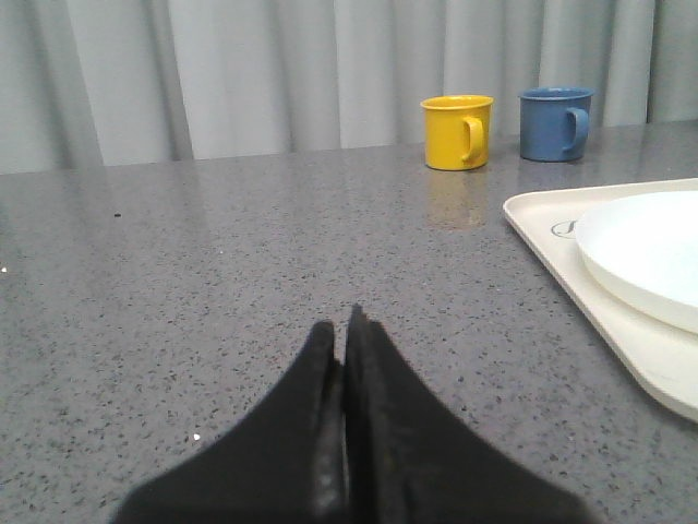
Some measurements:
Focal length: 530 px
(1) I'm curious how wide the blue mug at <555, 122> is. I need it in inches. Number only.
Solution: 2.8
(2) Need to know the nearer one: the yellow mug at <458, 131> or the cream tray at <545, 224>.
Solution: cream tray
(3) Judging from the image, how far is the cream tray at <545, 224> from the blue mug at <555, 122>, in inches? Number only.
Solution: 7.4
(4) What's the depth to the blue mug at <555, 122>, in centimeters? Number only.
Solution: 54.7
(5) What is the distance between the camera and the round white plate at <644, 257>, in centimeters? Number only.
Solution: 34.0
